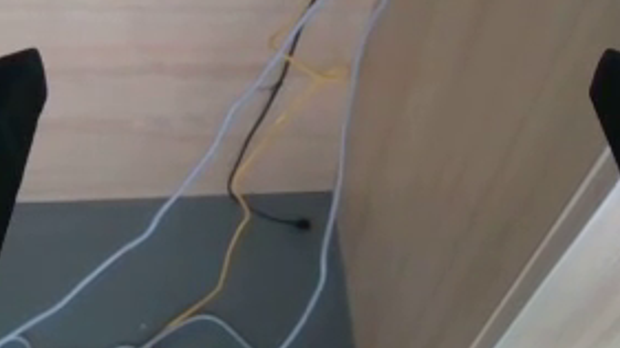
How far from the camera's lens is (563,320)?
0.650 meters

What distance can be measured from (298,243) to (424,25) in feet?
1.926

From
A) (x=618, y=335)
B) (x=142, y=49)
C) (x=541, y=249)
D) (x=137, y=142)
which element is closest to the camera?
(x=541, y=249)

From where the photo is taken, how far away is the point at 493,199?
0.672m

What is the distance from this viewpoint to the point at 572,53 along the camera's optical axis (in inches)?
20.77

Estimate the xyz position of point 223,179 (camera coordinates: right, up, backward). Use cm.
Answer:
(-15.1, -1.0, -130.6)

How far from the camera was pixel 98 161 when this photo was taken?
4.057ft

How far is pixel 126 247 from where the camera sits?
4.176 ft

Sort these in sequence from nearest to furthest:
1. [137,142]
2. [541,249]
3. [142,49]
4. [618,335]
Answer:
1. [541,249]
2. [618,335]
3. [142,49]
4. [137,142]

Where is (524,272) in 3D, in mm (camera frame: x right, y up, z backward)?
(175, -79, -617)

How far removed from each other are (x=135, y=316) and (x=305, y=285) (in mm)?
286

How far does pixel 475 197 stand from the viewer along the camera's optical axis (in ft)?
2.334

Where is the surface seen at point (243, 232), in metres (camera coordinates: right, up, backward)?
(-0.115, -0.103, -1.307)

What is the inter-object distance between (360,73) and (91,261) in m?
0.563

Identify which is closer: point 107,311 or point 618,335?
point 618,335

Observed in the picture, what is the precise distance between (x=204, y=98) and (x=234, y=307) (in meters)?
0.355

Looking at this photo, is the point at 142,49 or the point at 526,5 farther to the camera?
the point at 142,49

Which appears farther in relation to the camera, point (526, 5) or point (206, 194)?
point (206, 194)

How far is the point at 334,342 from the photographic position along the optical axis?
1.223 m

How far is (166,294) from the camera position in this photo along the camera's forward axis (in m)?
1.235

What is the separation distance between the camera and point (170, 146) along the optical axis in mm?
1223

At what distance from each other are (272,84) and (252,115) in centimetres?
7.8

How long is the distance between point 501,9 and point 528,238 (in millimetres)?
195
